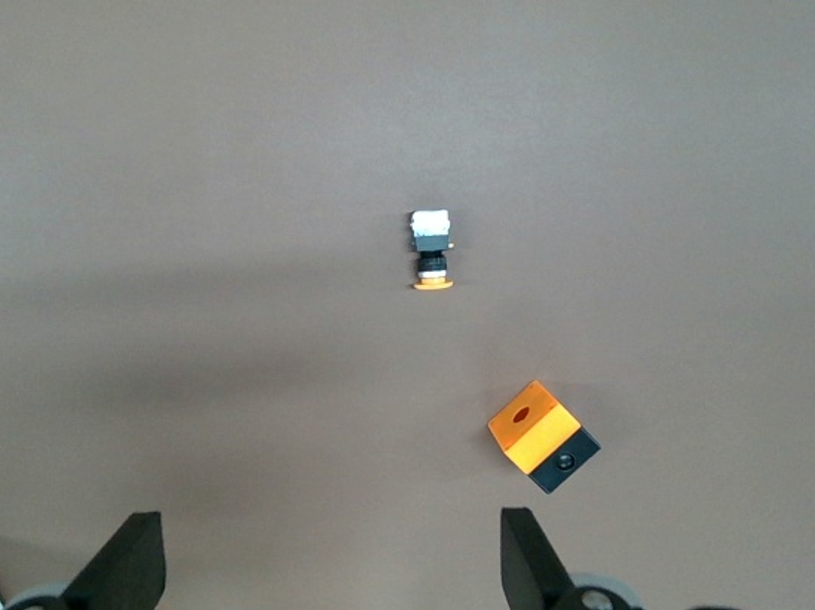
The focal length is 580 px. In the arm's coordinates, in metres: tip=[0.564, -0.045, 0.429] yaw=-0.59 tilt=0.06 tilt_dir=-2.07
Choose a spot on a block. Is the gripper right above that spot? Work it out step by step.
Block: pixel (539, 435)
Where the gripper would land: (352, 294)
Gap right in the picture ≈ 0.175 m
Gap up in the picture ≈ -0.127 m
Picture right, in the arm's axes = (cos(yaw), sin(yaw)) = (cos(-0.59), sin(-0.59)) = (0.831, -0.556)
Picture up, in the arm's axes = (-sin(yaw), cos(yaw)) = (0.556, 0.831)
Move = gap right × picture right + gap up × picture up = 0.175 × (0.831, -0.556) + (-0.127) × (0.556, 0.831) = (0.075, -0.203) m
Goal = tip + move = (0.564, -0.045) + (0.075, -0.203) = (0.639, -0.248) m
Length of the move = √(0.075² + (-0.203)²) = 0.216 m
Lined up (within 0.02 m)? 0.216 ≥ 0.02, so no
